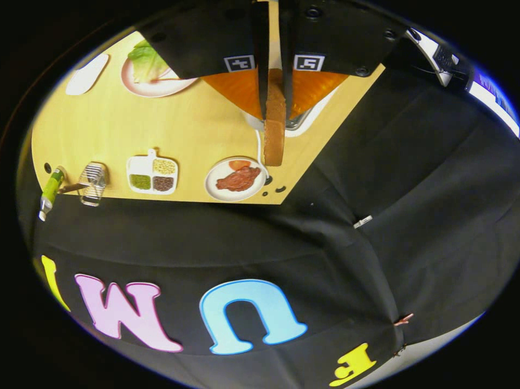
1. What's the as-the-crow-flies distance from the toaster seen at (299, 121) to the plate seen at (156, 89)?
~12.5 inches
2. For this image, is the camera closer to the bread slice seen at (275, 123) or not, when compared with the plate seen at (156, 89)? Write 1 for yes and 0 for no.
1
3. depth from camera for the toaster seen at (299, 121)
~11.3 inches
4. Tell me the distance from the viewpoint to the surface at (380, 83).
~23.8 inches
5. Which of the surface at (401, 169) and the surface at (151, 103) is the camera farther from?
The surface at (401, 169)
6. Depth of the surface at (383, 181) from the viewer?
~27.2 inches
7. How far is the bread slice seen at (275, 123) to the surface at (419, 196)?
~31.1 inches
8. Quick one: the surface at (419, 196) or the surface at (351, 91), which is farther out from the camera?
The surface at (419, 196)
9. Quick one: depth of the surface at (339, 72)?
~2.4 inches
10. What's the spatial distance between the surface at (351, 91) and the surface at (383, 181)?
~20.3 inches
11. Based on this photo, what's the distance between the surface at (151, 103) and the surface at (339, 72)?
~16.6 inches
